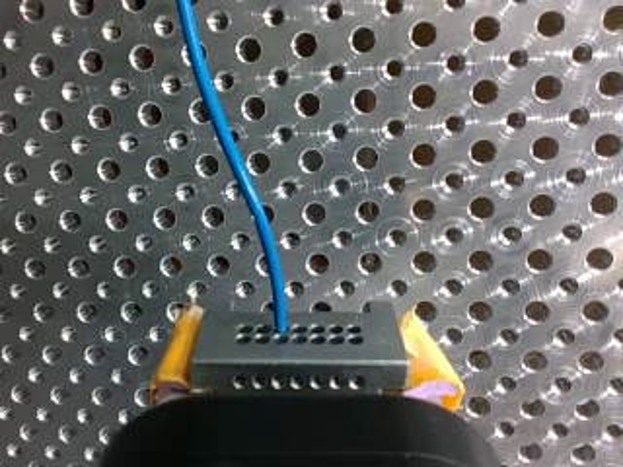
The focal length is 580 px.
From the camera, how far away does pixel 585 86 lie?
199mm

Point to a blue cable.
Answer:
(240, 166)

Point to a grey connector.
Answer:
(298, 345)

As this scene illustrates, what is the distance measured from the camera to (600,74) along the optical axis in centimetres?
19.8

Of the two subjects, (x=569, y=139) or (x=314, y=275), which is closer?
(x=569, y=139)

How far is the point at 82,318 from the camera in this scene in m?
0.25

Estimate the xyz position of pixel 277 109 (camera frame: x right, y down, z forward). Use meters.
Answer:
(-0.012, -0.045, 0.214)

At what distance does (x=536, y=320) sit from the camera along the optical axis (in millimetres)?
223

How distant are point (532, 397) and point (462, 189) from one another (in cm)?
8.8

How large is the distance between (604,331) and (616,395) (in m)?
0.03

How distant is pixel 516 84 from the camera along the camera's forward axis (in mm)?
202

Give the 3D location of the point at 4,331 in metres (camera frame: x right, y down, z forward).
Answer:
(-0.135, 0.043, 0.254)

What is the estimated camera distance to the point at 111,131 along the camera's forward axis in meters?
0.22

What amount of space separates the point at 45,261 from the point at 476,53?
18.6 cm

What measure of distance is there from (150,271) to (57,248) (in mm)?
43

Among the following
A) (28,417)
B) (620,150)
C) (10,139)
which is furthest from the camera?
(28,417)

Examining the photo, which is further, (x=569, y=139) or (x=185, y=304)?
(x=185, y=304)

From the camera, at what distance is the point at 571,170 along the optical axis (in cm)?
20.8

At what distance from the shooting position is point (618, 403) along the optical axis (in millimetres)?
227
